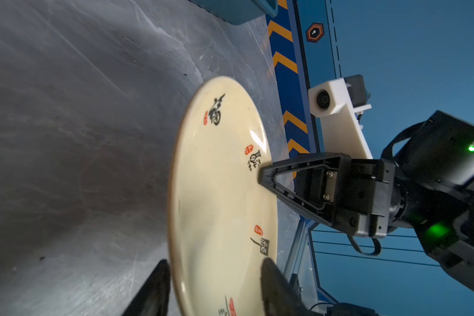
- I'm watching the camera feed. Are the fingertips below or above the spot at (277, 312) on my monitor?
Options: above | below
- above
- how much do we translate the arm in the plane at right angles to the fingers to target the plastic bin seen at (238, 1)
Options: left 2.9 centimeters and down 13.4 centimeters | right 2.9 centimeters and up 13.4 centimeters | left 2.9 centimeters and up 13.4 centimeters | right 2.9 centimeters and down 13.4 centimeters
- right 2.9 centimeters and up 13.4 centimeters
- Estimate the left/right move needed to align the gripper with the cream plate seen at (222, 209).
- Right 0.5 centimeters.
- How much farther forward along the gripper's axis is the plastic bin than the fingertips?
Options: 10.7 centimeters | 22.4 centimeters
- 22.4 centimeters
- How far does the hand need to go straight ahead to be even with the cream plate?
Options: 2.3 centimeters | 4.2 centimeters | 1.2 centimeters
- 4.2 centimeters
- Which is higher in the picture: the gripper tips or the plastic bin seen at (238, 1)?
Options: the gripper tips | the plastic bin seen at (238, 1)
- the plastic bin seen at (238, 1)
